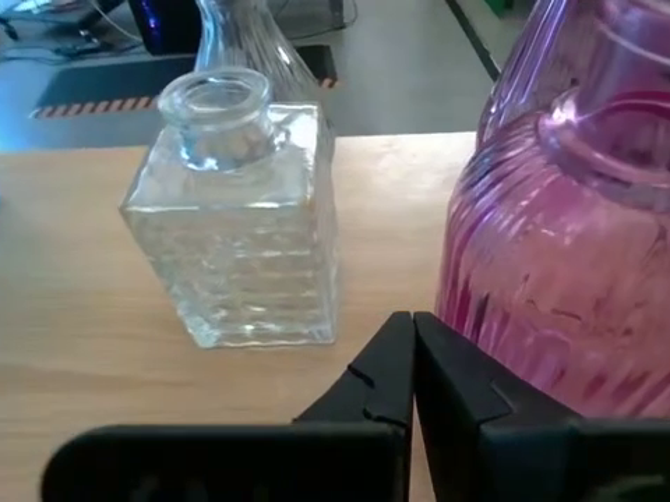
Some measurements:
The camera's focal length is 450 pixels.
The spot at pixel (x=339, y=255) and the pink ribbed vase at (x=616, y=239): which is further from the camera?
the spot at pixel (x=339, y=255)
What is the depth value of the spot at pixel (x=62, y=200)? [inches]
roughly 9.2 inches
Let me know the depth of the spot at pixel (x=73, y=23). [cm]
roughly 268.9 centimeters
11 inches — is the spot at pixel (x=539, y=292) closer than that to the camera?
yes
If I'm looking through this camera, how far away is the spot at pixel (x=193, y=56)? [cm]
roughly 258.6 centimeters
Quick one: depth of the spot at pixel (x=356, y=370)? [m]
roughly 0.074 meters
